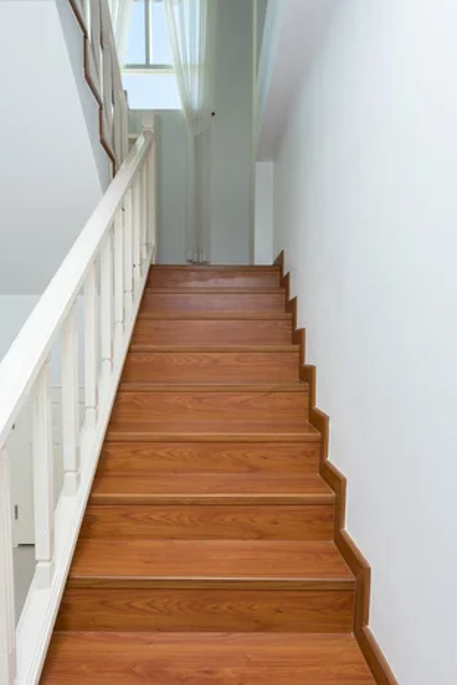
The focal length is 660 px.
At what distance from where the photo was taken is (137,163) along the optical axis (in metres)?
3.20

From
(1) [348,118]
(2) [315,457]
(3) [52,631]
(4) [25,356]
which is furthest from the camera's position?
(2) [315,457]

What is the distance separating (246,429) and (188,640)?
1.03 metres

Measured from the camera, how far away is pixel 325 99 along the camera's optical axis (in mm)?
2660

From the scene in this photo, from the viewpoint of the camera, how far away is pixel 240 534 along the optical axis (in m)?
2.26

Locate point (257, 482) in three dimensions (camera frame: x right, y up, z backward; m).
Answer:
(0.11, -0.53, -2.45)

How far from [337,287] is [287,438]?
2.09ft

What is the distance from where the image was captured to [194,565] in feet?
6.68

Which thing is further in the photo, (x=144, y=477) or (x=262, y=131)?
(x=262, y=131)

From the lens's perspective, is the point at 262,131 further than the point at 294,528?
Yes

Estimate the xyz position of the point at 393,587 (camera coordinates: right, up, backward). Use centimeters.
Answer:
(41, -61, -160)

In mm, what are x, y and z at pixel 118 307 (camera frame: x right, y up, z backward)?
(-484, 150, -2885)

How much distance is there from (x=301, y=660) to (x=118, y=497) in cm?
84

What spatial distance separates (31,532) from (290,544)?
8.58 feet

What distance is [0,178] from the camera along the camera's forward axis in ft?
10.4

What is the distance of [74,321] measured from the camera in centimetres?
191

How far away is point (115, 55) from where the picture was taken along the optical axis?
129 inches

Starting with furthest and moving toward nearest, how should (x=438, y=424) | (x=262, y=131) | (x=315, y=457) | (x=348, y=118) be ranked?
(x=262, y=131), (x=315, y=457), (x=348, y=118), (x=438, y=424)

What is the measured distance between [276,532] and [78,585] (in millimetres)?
710

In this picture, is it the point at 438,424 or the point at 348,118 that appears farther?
the point at 348,118

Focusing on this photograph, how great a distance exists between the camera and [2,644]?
4.37 feet

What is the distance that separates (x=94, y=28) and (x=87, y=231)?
112 cm

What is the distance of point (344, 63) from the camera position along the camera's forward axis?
2.29 m
